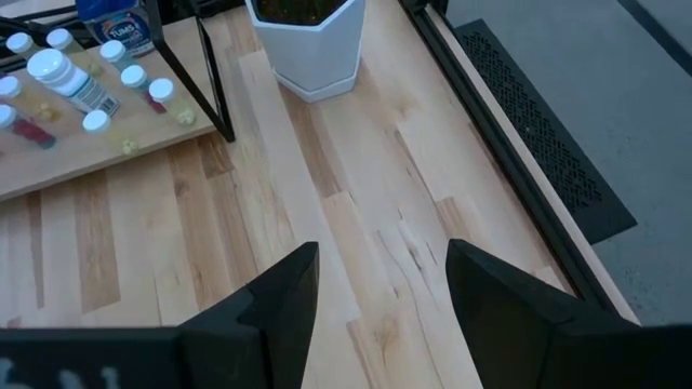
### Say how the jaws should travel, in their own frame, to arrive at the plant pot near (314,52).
left 0.053 m, then up 0.071 m, then forward 0.335 m

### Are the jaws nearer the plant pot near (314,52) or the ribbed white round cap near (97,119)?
plant pot

